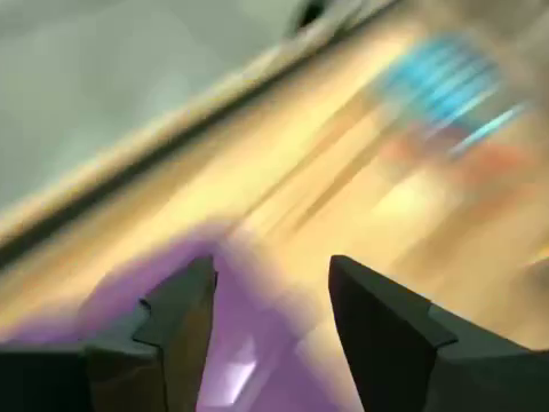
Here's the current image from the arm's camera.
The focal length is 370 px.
[request] which one is more distant the point at (335, 153) or the point at (316, 347)
[reply] the point at (335, 153)
[request] Depth estimate for the point at (453, 163), please. [cm]
[reply] roughly 48.1 centimeters
[request] In this picture, how far from the camera is the point at (293, 74) (cm)?
[reply] roughly 47.6 centimeters
[request] Could you tell me how far apart the point at (299, 315) and the point at (453, 163) really are (cm)?
[reply] roughly 29.1 centimeters
[request] Which one is more distant from the lens: the point at (299, 315) or the point at (106, 296)?
[reply] the point at (299, 315)
[request] Calculate the distance from the point at (477, 260) to the point at (335, 153). [cm]
[reply] roughly 19.4 centimeters
[request] What is the depth value of the point at (477, 260) (cm)?
[reply] roughly 42.2 centimeters
